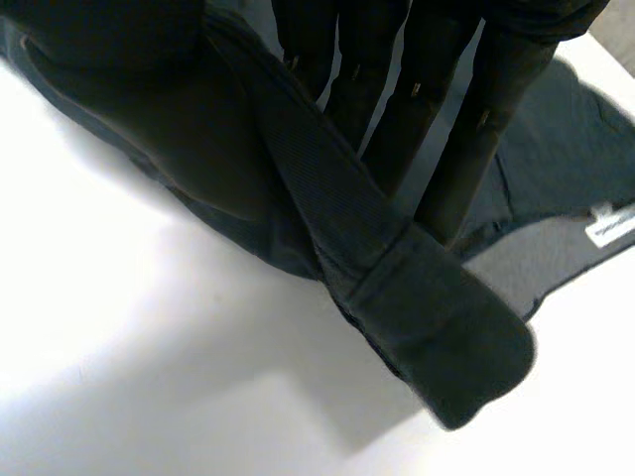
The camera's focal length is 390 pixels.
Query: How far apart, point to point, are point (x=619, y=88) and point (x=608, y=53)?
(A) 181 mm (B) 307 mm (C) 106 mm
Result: C
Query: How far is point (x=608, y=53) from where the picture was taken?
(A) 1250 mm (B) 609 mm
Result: B
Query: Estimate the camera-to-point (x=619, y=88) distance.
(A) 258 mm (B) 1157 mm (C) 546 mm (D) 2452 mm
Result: C
